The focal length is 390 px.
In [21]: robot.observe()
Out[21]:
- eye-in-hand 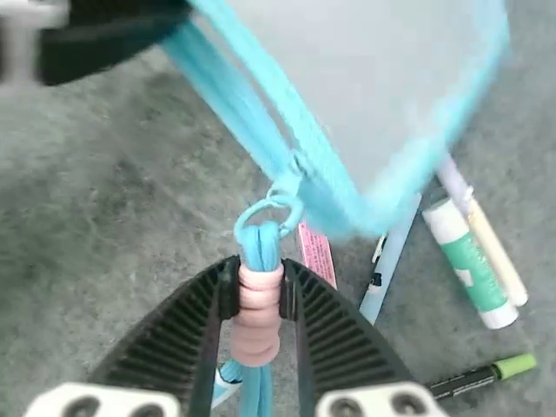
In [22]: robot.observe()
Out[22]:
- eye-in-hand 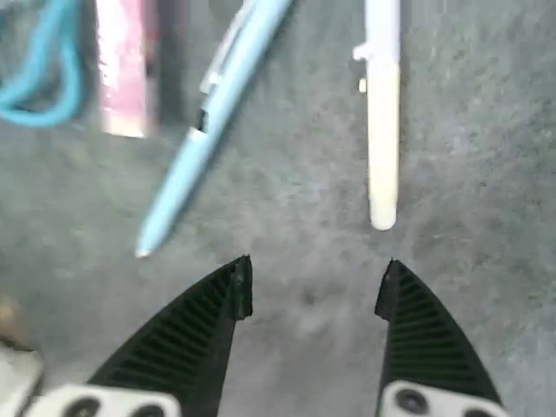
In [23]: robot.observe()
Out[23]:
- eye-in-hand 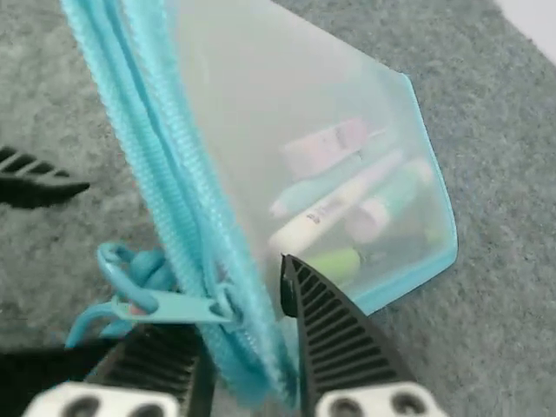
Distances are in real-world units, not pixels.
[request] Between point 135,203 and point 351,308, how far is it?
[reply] approx. 14.4 centimetres
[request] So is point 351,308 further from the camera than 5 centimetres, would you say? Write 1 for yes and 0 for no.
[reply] 1
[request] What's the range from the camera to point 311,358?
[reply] approx. 9.0 centimetres
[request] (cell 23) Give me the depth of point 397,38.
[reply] approx. 31.2 centimetres
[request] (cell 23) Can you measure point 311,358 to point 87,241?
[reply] approx. 15.0 centimetres
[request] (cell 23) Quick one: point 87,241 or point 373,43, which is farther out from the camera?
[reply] point 373,43
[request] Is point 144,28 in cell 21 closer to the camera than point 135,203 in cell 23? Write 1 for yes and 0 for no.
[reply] 1
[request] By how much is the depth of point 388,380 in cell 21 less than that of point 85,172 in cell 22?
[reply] 10.1 centimetres
